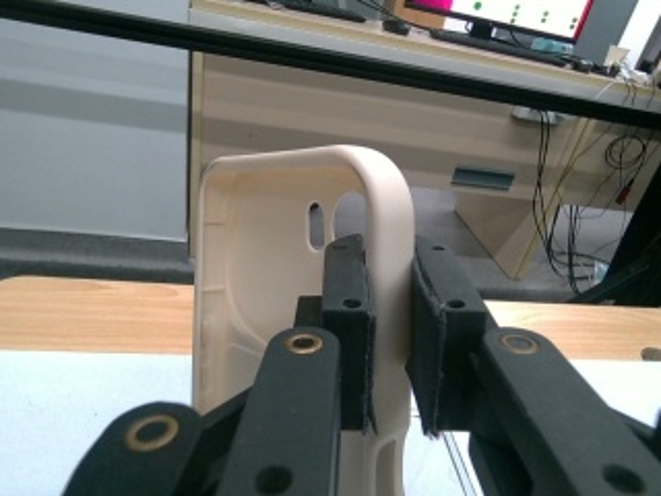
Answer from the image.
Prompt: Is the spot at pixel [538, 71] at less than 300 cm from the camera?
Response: yes

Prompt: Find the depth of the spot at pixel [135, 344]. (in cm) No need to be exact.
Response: The distance between the lens and the spot at pixel [135, 344] is 30 cm.

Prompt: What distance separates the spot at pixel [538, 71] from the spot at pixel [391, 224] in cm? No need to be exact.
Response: The distance of the spot at pixel [538, 71] from the spot at pixel [391, 224] is about 141 cm.

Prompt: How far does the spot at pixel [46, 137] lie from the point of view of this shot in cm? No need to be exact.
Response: From the lens, the spot at pixel [46, 137] is about 116 cm away.

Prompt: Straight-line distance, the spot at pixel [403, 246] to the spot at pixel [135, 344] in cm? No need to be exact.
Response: Going straight from the spot at pixel [403, 246] to the spot at pixel [135, 344] covers 26 cm.

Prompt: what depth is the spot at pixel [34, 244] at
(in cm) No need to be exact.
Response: The z-distance from the camera to the spot at pixel [34, 244] is 130 cm.

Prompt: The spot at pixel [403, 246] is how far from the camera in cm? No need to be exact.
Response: The estimated depth of the spot at pixel [403, 246] from the camera is 10 cm.

